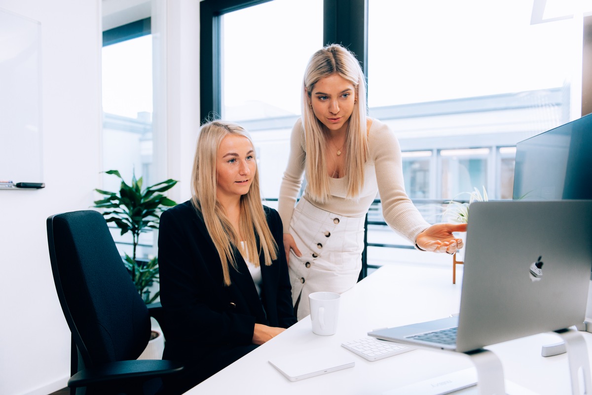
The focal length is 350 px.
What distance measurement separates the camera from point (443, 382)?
660 millimetres

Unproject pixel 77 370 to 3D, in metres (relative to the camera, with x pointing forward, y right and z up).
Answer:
(1.01, -0.63, -0.50)

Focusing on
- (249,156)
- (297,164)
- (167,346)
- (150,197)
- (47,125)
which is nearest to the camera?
(167,346)

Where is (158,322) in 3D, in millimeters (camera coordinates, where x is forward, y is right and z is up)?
(1221, -481, -437)

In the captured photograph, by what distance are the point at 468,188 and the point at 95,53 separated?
2.60m

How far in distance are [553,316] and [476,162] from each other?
196cm

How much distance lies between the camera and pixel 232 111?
2.94m

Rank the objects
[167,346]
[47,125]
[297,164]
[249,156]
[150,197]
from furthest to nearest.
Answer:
[150,197] → [47,125] → [297,164] → [249,156] → [167,346]

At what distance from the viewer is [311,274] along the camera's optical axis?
1.45 m

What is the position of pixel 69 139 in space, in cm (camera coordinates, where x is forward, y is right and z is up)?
(213, -139, 36)

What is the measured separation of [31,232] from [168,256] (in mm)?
1339

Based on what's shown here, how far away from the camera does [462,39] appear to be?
2.09 meters

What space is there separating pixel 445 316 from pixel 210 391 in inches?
28.0

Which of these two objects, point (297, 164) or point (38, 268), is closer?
point (297, 164)

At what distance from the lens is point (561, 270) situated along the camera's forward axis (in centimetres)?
61

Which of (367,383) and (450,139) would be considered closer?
(367,383)

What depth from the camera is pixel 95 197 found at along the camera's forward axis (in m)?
2.30

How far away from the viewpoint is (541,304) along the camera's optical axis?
0.60 meters

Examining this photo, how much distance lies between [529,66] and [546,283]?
1811 mm

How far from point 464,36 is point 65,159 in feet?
8.25

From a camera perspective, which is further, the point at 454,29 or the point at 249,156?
the point at 454,29

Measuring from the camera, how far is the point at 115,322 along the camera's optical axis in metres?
0.92

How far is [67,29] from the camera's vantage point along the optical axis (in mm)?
2119
